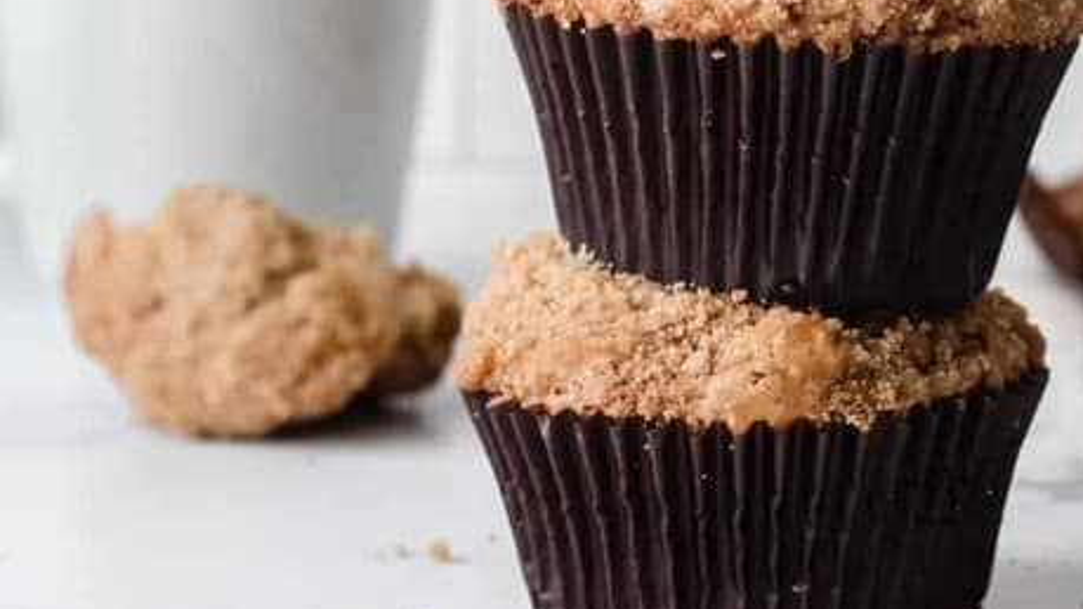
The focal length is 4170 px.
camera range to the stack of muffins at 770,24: 0.511 metres
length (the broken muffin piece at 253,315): 0.060 metres
